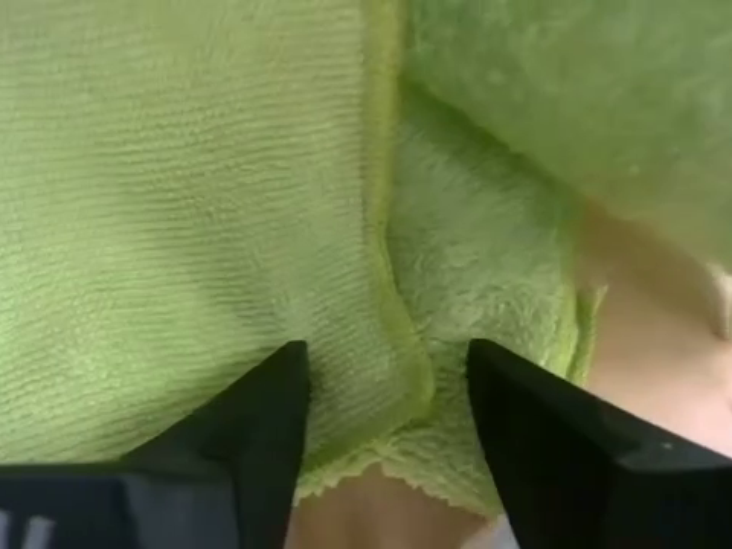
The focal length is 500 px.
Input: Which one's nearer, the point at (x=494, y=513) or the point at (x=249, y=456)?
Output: point at (x=249, y=456)
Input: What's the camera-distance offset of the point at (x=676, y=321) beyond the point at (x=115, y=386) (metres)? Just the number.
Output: 0.031
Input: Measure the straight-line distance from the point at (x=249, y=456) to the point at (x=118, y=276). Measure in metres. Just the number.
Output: 0.055
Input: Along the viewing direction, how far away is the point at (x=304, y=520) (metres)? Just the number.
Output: 0.099
